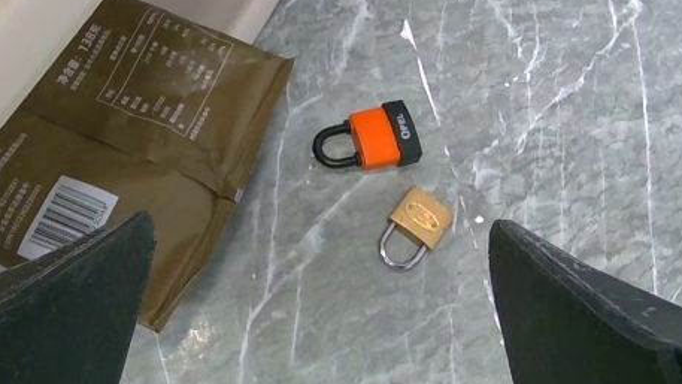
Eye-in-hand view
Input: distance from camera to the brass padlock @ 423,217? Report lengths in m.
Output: Approx. 0.401m.
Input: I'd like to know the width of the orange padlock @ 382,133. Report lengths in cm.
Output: Approx. 4.2cm.
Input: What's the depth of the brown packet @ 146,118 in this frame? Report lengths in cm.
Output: Approx. 35.4cm.
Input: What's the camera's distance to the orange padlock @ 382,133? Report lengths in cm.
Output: Approx. 40.9cm.
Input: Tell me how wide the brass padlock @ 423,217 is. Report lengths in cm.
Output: Approx. 3.6cm.
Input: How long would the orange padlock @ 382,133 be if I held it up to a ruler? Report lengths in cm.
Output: Approx. 7.2cm.
